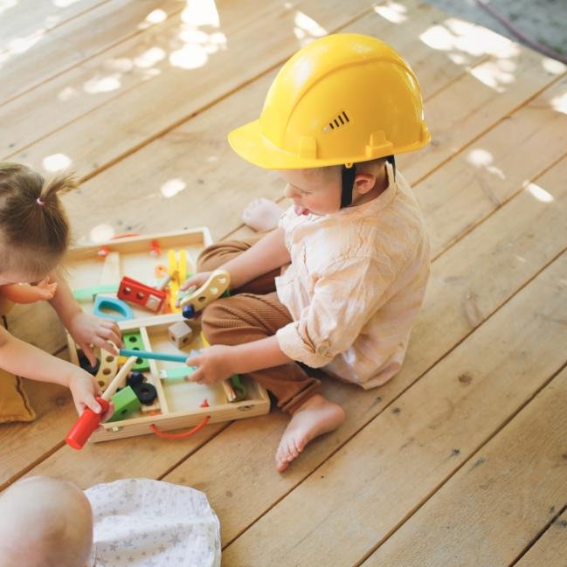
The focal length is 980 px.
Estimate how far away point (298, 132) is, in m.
1.379
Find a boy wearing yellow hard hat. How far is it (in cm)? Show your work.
Position in the image: (325, 235)
Opposite edges: (281, 470), (362, 37)
Span in the image = √((362 − 281)² + (470 − 37)²) = 441 px
True span ≈ 65.9 cm
Distance = focal length × true span ÷ span in the image = 980 × 65.9 ÷ 441 = 146.4 cm
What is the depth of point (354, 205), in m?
1.453
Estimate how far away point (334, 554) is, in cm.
154.7
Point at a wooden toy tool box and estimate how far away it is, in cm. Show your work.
Position in the image: (153, 334)
Opposite edges: (114, 239), (197, 430)
Span in the image = √((197 − 114)² + (430 − 239)²) = 208 px
True span ≈ 36.9 cm
Distance = focal length × true span ÷ span in the image = 980 × 36.9 ÷ 208 = 173.9 cm
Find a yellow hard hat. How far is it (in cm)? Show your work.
Position in the image: (335, 107)
Opposite edges: (229, 141), (417, 80)
Span in the image = √((417 − 229)² + (141 − 80)²) = 198 px
True span ≈ 27.4 cm
Distance = focal length × true span ÷ span in the image = 980 × 27.4 ÷ 198 = 135.6 cm
